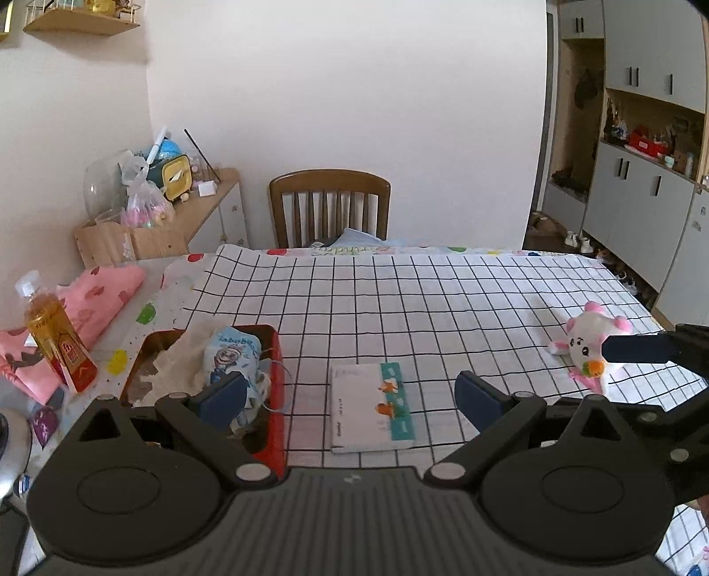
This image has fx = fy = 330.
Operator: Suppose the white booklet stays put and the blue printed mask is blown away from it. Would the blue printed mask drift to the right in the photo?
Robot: no
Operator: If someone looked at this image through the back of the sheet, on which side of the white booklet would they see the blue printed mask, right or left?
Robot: right
